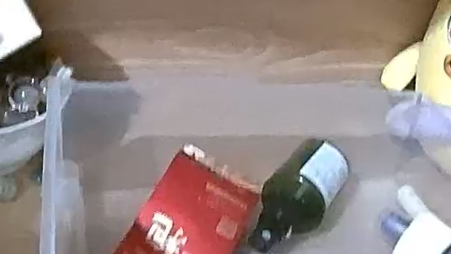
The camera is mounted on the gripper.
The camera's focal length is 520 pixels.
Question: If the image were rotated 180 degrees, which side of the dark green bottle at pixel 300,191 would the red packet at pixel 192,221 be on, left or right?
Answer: right

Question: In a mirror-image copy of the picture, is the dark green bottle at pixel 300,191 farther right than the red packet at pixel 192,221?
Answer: no

